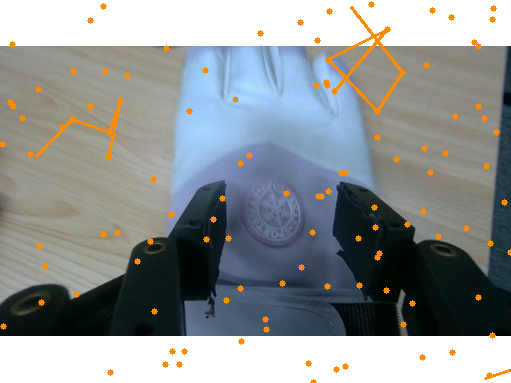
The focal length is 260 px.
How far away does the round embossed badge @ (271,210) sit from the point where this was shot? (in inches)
4.1 inches.
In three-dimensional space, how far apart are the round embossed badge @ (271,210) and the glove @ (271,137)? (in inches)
1.6 inches.
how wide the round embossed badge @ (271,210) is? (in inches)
0.9 inches.
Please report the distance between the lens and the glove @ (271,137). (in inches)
5.0 inches.
